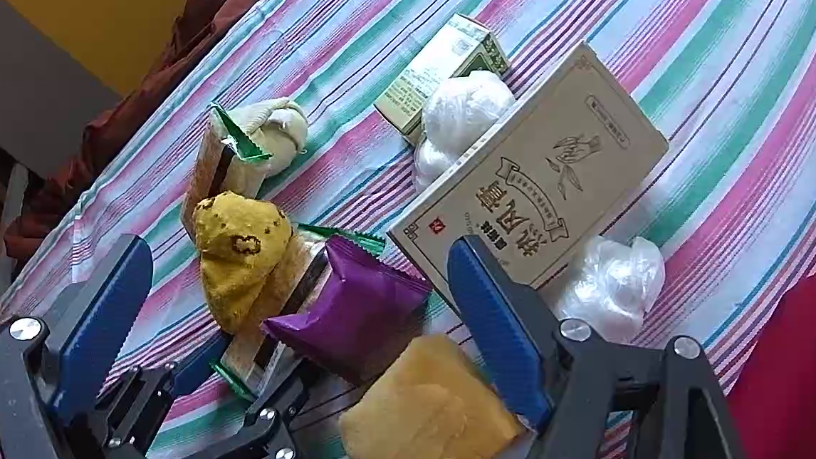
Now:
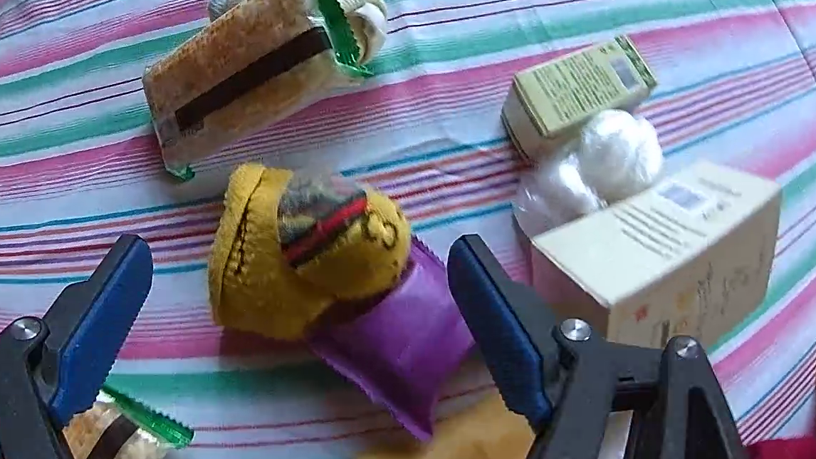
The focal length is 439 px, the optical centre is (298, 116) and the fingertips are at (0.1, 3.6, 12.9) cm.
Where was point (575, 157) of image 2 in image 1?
[425, 135]
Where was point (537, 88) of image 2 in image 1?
[388, 103]
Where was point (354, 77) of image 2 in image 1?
[262, 164]
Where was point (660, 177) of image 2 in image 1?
[506, 107]
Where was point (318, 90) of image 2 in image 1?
[250, 180]
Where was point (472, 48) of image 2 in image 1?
[372, 96]
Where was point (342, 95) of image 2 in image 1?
[299, 175]
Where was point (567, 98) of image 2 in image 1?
[412, 96]
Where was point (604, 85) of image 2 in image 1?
[442, 67]
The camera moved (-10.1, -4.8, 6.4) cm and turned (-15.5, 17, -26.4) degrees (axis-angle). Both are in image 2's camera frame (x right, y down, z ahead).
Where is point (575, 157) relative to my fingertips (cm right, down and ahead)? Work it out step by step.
Same point in image 1: (425, 135)
Lens distortion: too large to triangulate
Depth by eye ≈ 14.1 cm
Right of the camera ≈ 10.4 cm
Down from the camera ≈ 1.5 cm
From the fingertips = (right, down, depth) - fingertips = (10.4, 1.5, 14.1) - (0.1, 3.6, 12.9) = (10.3, -2.1, 1.2) cm
Would closing now pinch that exact spot? no
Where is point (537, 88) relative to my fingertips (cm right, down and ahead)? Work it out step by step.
Same point in image 1: (388, 103)
Lens distortion: too large to triangulate
Depth by eye ≈ 15.8 cm
Right of the camera ≈ 9.6 cm
Down from the camera ≈ -1.2 cm
From the fingertips = (right, down, depth) - fingertips = (9.6, -1.2, 15.8) - (0.1, 3.6, 12.9) = (9.5, -4.8, 2.9) cm
Would closing now pinch that exact spot? no
